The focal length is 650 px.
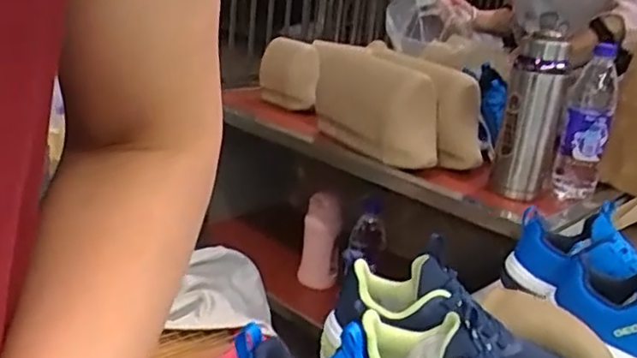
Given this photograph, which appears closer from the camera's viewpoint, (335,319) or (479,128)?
(335,319)

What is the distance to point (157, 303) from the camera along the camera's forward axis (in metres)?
0.301

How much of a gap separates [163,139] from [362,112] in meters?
0.796

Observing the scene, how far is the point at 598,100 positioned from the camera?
0.913 meters

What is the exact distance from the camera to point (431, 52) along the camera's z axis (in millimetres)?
1449

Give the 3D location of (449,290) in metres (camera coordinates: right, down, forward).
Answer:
(0.102, 0.087, 0.508)

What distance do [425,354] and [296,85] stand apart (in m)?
0.851

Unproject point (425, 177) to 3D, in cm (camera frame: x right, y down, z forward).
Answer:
(16.4, -0.2, 100.1)

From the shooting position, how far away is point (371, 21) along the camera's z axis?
2.371 m

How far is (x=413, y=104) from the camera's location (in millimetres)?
1001

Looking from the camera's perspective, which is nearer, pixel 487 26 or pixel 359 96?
pixel 359 96

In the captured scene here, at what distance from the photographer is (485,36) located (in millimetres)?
1520

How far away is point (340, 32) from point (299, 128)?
1.389 m

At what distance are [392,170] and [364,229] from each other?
13.0 cm

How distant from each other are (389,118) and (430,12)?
0.515 meters

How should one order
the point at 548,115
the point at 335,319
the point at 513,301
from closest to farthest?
the point at 335,319 < the point at 513,301 < the point at 548,115

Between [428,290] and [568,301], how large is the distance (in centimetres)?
19.4

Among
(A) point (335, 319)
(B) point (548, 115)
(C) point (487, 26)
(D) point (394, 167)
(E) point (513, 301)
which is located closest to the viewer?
(A) point (335, 319)

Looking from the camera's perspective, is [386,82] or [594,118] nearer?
[594,118]

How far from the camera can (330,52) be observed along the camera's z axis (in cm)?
123.7

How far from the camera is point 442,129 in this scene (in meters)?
1.001

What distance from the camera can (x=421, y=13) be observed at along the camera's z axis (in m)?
1.437

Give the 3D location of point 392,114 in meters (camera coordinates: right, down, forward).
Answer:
(0.116, -0.101, 1.018)
